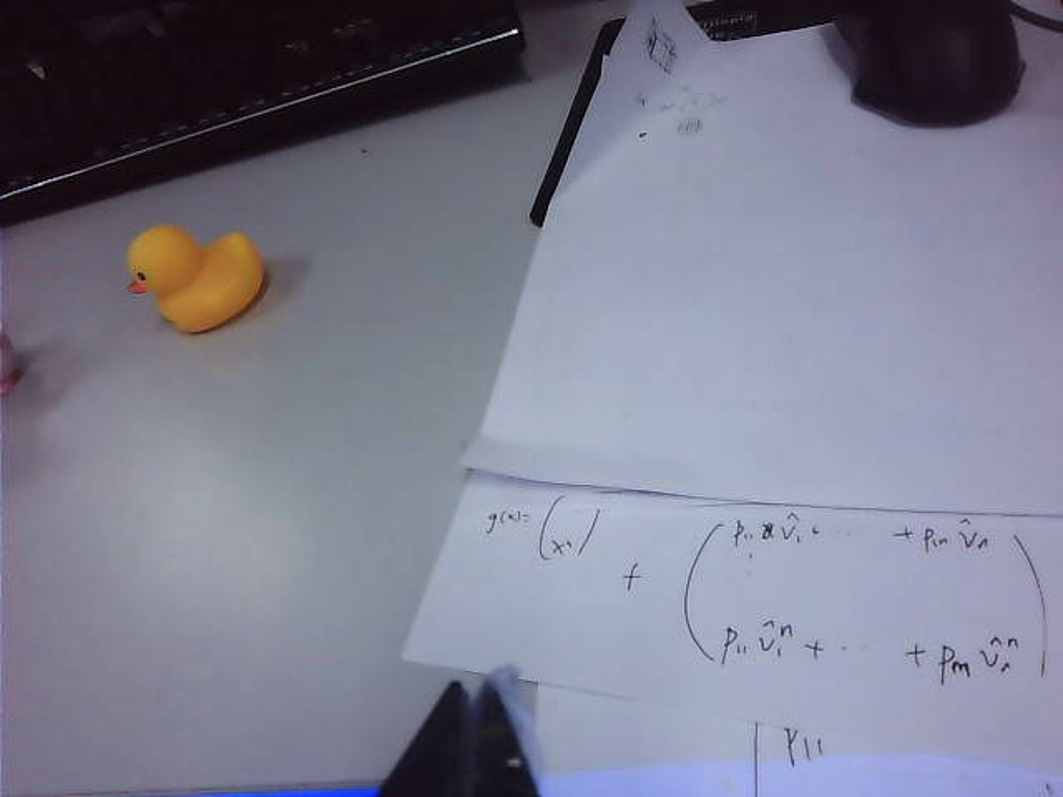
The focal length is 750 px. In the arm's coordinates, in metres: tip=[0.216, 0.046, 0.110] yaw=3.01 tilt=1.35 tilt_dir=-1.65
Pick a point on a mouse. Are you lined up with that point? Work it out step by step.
Mouse: at (930, 58)
Going straight down, the gripper lands: below the image
Gap right in the image ≈ 0.154 m
Gap up in the image ≈ 0.284 m
Image right, in the arm's axes = (cos(yaw), sin(yaw)) = (cos(3.01), sin(3.01)) = (-0.991, 0.131)
Image up, in the arm's axes = (-sin(yaw), cos(yaw)) = (-0.131, -0.991)
Move = gap right × image right + gap up × image up = 0.154 × (-0.991, 0.131) + 0.284 × (-0.131, -0.991) = (-0.190, -0.261) m
New position = tip + move = (0.216, 0.046) + (-0.190, -0.261) = (0.026, -0.215) m
Distance to move = √((-0.190)² + (-0.261)²) = 0.323 m
Lined up (within 0.02 m)? 0.323 ≥ 0.02, so no
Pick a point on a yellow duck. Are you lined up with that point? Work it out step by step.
Yellow duck: at (196, 278)
Going straight down, the gripper lands: below the image
Gap right in the image ≈ -0.159 m
Gap up in the image ≈ 0.219 m
Image right, in the arm's axes = (cos(yaw), sin(yaw)) = (cos(3.01), sin(3.01)) = (-0.991, 0.131)
Image up, in the arm's axes = (-sin(yaw), cos(yaw)) = (-0.131, -0.991)
Move = gap right × image right + gap up × image up = -0.159 × (-0.991, 0.131) + 0.219 × (-0.131, -0.991) = (0.129, -0.238) m
New position = tip + move = (0.216, 0.046) + (0.129, -0.238) = (0.345, -0.192) m
Distance to move = √(0.129² + (-0.238)²) = 0.271 m
Lined up (within 0.02 m)? 0.271 ≥ 0.02, so no
